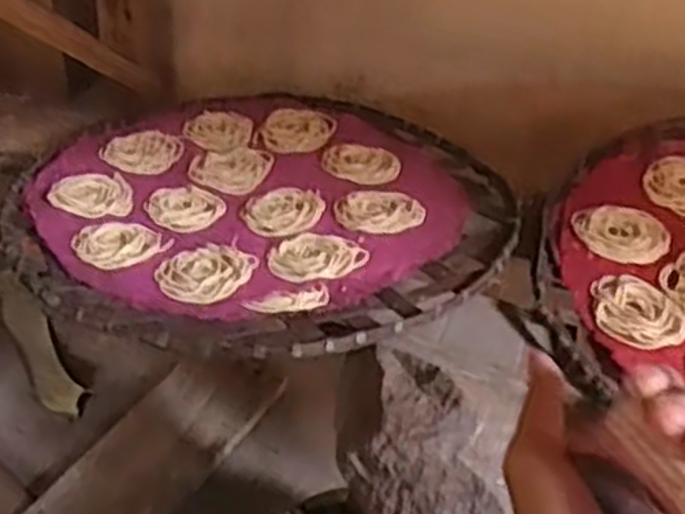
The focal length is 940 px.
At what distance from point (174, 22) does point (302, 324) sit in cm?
74.9

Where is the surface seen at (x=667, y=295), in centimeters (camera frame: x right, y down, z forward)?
(24.7, 2.9, 75.2)

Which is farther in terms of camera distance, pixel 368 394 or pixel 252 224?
pixel 252 224

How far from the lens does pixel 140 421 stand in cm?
110.7

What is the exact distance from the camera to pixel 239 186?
81.3 centimetres

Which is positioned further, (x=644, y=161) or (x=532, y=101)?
(x=532, y=101)

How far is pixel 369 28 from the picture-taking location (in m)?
1.129

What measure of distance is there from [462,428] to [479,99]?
59.8 cm

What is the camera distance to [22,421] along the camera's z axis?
1.128 meters

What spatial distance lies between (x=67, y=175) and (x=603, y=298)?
45.3 centimetres

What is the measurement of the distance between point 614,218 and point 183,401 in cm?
57.6

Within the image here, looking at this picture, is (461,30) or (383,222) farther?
(461,30)

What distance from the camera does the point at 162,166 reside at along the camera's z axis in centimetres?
83.4

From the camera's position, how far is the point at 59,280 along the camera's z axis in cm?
66.6

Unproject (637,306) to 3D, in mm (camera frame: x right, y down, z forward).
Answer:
(223, 37, 744)

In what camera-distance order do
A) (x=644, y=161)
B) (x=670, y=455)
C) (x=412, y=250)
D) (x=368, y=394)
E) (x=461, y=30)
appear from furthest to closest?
(x=461, y=30) > (x=644, y=161) > (x=412, y=250) > (x=368, y=394) > (x=670, y=455)

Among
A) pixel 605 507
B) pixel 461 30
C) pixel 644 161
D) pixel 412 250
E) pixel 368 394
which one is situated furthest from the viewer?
pixel 461 30

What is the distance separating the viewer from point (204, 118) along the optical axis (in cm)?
90.5

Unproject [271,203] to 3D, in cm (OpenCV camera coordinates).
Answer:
(-6.0, -4.5, 78.7)

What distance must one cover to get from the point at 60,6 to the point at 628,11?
685mm

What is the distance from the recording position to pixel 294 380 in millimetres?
1194

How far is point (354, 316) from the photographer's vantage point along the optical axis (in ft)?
2.166

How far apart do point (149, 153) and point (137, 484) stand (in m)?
0.392
